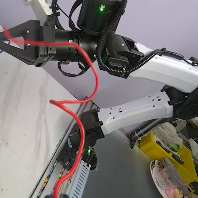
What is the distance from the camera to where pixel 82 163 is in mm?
604

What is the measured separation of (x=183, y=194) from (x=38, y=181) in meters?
0.672

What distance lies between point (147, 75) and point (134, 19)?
0.386m

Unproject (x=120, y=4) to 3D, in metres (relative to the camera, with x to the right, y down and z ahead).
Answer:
(0.032, -0.152, 0.329)

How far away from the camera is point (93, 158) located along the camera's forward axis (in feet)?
2.047

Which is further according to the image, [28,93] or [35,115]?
[28,93]

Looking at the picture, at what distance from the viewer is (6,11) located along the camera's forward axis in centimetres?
77.0

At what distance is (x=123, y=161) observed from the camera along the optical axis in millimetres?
773

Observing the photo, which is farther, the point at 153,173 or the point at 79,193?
the point at 153,173

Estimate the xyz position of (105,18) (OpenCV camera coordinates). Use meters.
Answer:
(0.007, -0.133, 0.329)

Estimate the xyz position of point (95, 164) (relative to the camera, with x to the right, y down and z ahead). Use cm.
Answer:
(-1.8, 22.0, 64.5)

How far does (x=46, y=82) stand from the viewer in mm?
739

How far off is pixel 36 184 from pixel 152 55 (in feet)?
1.327

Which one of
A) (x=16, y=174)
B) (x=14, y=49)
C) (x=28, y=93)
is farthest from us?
(x=28, y=93)

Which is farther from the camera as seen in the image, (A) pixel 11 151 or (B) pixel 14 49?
(A) pixel 11 151

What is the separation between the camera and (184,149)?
42.71 inches

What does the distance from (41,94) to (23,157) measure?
0.905 ft

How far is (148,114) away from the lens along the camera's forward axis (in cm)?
52.9

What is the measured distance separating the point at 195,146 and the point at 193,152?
0.041 m

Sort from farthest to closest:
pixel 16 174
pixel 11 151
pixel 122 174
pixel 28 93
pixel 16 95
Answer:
pixel 122 174
pixel 28 93
pixel 16 95
pixel 11 151
pixel 16 174

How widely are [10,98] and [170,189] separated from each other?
742mm

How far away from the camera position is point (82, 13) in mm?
329

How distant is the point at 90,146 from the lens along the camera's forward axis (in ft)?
1.758
